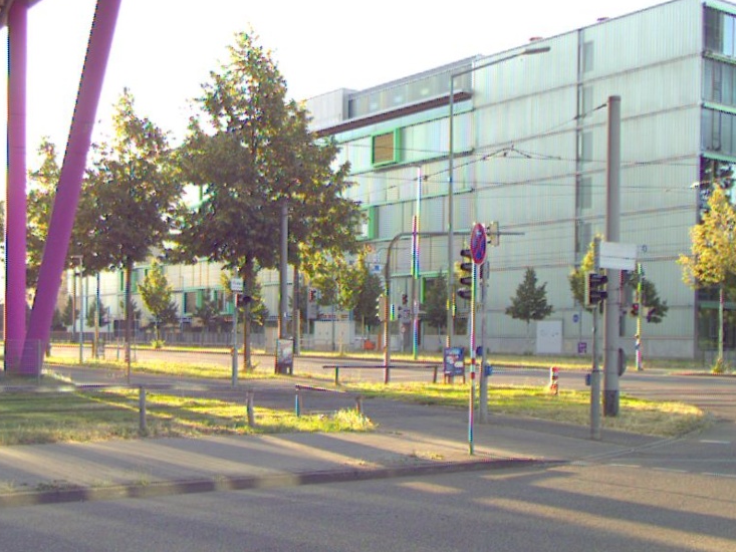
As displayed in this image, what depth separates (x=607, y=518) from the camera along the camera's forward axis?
9094mm

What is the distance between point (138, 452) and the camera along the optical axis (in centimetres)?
1199

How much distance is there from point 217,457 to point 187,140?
2984 centimetres

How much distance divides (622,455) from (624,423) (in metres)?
5.11

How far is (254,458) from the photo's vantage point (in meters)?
12.0

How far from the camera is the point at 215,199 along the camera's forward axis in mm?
39967

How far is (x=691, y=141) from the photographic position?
3152 inches

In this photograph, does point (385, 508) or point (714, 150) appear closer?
point (385, 508)

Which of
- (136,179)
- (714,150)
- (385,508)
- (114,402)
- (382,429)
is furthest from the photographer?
(714,150)

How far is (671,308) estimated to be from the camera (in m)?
80.2

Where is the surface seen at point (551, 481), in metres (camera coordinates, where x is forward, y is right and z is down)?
(11.74, 2.04, 2.27)

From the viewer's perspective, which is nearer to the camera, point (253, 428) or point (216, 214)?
point (253, 428)

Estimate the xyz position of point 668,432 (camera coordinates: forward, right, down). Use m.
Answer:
(18.95, 5.28, 2.74)

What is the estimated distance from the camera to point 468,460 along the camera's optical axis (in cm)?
1386

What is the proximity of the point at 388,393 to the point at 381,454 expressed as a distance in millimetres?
11613

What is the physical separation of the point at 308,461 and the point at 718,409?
523 inches

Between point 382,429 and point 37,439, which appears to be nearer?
point 37,439

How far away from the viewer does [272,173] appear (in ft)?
126

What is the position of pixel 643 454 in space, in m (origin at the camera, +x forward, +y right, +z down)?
(15.28, 3.92, 2.52)

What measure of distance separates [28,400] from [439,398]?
9575mm

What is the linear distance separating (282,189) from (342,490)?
96.8ft

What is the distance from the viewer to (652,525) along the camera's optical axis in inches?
347

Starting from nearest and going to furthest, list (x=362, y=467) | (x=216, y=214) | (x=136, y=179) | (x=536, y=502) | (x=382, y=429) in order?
(x=536, y=502), (x=362, y=467), (x=382, y=429), (x=216, y=214), (x=136, y=179)
